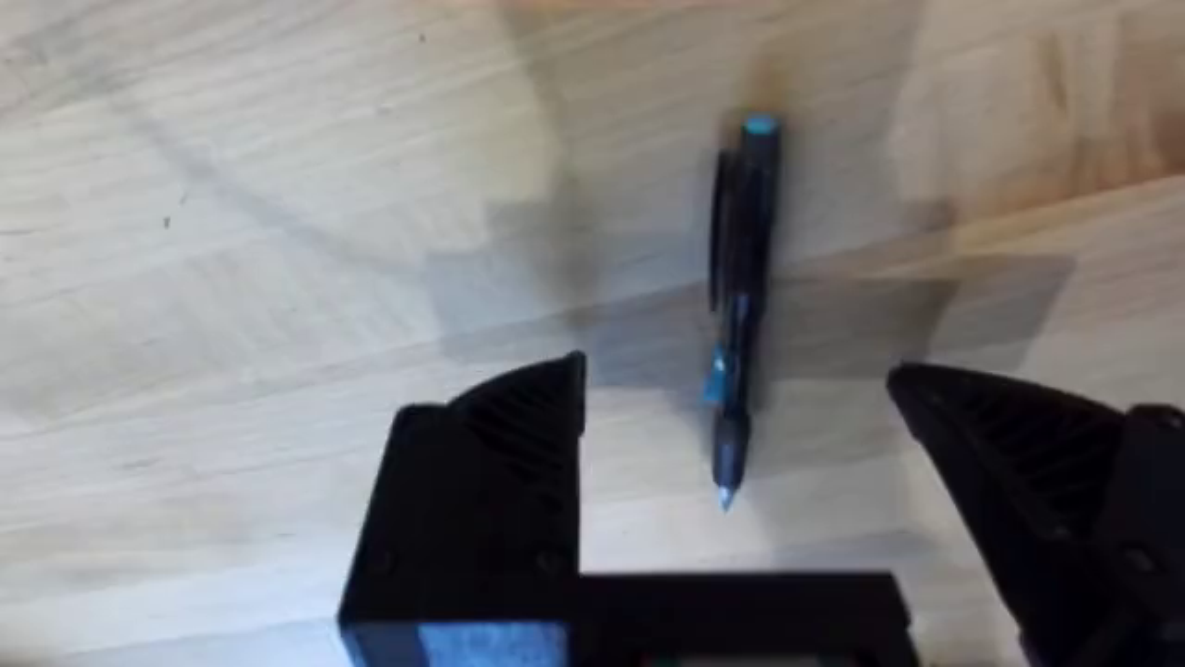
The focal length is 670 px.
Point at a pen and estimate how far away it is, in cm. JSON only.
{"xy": [739, 306], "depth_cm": 19.9}
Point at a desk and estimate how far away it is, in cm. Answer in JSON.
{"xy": [224, 223], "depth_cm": 19.2}
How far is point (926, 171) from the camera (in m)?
0.180
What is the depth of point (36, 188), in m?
0.187
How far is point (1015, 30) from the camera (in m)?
0.160
